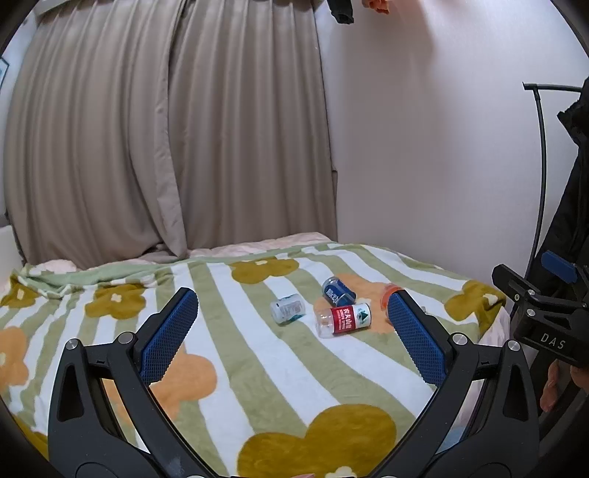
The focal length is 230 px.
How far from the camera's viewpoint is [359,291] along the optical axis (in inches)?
24.74

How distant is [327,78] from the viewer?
1.236m

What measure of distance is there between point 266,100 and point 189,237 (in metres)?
0.877

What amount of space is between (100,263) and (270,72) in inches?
55.50

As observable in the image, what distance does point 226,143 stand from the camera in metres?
1.125

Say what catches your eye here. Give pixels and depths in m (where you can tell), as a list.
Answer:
- red-label clear cup [344,319]
- flowered blanket [258,368]: 0.378 m
- blue cup [338,291]: 0.586 m
- white-green cup [288,308]: 0.536 m

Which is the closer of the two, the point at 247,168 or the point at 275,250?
the point at 275,250

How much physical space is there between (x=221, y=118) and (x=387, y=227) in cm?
105.4

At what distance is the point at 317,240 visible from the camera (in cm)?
123.7

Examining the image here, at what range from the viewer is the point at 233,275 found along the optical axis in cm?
74.1

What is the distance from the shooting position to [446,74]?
608 millimetres

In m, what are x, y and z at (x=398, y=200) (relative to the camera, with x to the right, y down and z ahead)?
(0.506, -0.139, 0.995)

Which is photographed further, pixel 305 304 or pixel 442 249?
pixel 442 249

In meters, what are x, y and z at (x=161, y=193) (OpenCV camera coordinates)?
(-0.545, -0.148, 0.817)

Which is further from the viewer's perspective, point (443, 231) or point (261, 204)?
point (261, 204)

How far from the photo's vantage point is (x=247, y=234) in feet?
4.155

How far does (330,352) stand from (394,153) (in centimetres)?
92.6

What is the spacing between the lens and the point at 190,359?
0.389 meters
